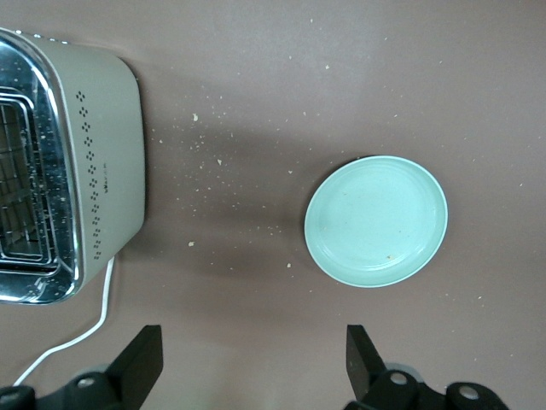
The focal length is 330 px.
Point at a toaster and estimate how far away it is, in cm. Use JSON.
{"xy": [72, 140], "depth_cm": 28.0}
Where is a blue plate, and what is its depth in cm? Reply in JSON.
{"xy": [376, 218], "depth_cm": 48.0}
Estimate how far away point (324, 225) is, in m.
0.482
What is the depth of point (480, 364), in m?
0.578
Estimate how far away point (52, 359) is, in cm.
58.4
